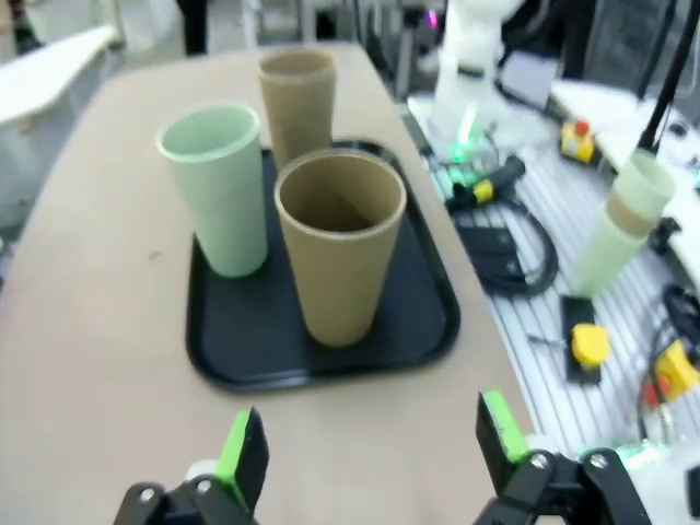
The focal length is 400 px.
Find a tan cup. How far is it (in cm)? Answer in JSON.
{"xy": [339, 197], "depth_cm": 30.7}
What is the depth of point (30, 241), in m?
0.435
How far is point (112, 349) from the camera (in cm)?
34.9
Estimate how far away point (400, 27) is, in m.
2.265
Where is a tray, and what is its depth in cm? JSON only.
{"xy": [248, 341], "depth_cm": 36.2}
